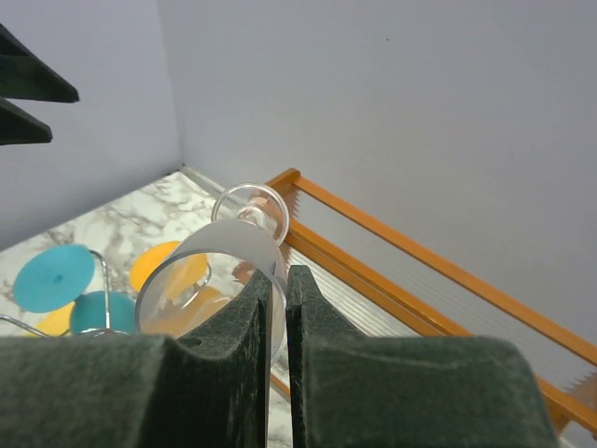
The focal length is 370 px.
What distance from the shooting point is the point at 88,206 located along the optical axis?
0.93m

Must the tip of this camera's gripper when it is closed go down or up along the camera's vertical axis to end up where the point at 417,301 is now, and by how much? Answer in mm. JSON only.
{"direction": "down", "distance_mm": 73}

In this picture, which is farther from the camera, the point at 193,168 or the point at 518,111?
the point at 193,168

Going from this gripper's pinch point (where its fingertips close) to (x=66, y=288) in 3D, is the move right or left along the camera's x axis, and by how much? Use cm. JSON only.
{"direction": "left", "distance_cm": 21.9}

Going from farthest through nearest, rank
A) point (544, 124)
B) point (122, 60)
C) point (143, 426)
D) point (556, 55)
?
point (122, 60) → point (544, 124) → point (556, 55) → point (143, 426)

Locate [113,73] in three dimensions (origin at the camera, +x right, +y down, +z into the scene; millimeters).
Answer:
(-418, -340, 812)

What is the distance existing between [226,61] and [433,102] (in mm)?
453

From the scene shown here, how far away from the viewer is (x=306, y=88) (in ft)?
2.16

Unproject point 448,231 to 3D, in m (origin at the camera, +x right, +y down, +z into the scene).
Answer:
(0.244, 0.009, 0.603)

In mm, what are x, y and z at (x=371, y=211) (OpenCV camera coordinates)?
(135, -27, 695)

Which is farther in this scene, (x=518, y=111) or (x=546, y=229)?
(x=546, y=229)

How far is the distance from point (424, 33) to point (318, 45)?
0.18m

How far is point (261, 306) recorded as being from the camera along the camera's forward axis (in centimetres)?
10.0

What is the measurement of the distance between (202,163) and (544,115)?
0.82 m

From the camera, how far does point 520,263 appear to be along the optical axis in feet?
1.79

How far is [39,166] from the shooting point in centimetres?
79.3

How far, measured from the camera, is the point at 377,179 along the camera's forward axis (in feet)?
2.14

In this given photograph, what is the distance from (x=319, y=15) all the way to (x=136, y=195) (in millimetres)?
646

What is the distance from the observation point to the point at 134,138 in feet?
3.08

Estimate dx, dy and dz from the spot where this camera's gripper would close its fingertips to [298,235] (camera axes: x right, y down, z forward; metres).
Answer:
(0.005, -0.005, 0.355)

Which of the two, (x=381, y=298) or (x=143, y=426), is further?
(x=381, y=298)

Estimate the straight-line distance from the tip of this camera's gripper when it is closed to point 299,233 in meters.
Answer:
0.35

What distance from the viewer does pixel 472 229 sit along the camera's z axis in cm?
57.2

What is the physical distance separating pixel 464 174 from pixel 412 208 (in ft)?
0.37

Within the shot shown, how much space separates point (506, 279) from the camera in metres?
0.57

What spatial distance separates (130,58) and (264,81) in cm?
34.6

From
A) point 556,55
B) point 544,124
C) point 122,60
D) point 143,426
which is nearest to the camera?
point 143,426
